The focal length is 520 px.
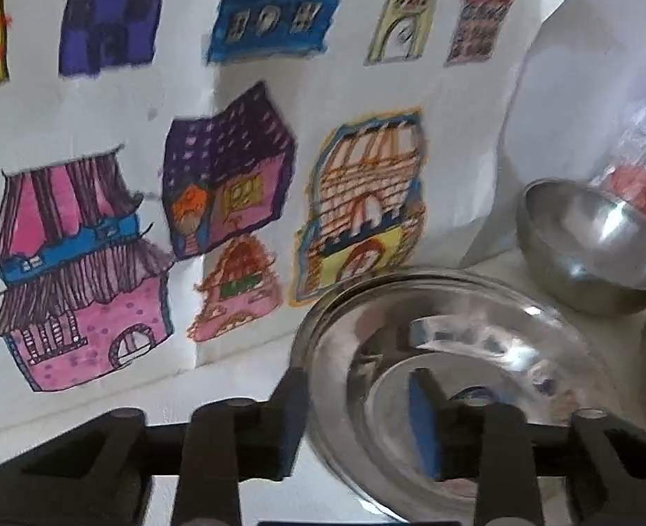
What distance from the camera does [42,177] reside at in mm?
160

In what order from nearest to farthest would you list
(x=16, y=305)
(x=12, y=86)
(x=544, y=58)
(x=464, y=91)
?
(x=12, y=86) → (x=16, y=305) → (x=464, y=91) → (x=544, y=58)

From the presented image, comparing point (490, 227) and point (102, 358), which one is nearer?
point (102, 358)

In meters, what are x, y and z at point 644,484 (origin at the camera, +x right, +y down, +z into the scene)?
(0.048, 0.034, 0.063)

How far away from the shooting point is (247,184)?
217mm

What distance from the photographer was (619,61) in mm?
343

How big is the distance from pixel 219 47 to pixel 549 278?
250 mm

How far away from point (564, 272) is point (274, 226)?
185mm

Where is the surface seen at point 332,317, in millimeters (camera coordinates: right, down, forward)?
(4, 27, 259)

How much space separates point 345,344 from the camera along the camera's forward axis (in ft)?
0.821

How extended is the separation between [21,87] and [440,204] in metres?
0.231

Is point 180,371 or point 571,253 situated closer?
point 180,371

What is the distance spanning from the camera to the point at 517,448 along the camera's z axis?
81mm

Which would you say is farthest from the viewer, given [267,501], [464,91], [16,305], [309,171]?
[464,91]

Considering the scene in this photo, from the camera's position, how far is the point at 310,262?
0.856ft

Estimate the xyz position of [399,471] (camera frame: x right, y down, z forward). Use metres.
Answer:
(0.032, 0.088, 0.208)

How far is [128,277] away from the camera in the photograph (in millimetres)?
205

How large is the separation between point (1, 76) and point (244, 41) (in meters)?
0.087

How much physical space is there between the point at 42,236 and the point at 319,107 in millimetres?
124

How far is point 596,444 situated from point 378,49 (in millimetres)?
187

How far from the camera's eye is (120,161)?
0.570ft

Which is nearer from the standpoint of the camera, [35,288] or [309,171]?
[35,288]

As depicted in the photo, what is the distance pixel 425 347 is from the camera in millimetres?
266
